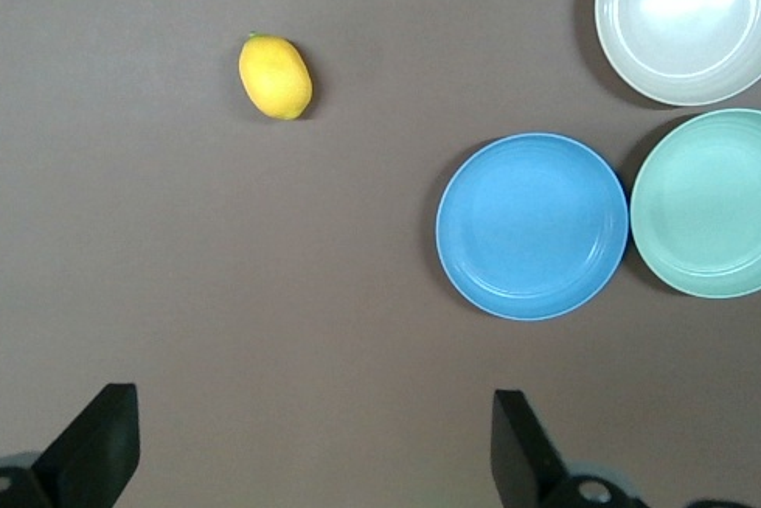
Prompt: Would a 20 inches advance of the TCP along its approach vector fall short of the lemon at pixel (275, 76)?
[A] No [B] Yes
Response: A

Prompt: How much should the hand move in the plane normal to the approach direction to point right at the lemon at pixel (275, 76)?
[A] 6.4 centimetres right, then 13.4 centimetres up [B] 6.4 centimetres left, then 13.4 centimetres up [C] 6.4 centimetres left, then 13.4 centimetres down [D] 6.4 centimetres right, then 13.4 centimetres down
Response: B

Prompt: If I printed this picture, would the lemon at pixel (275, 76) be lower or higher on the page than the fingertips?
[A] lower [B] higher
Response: B

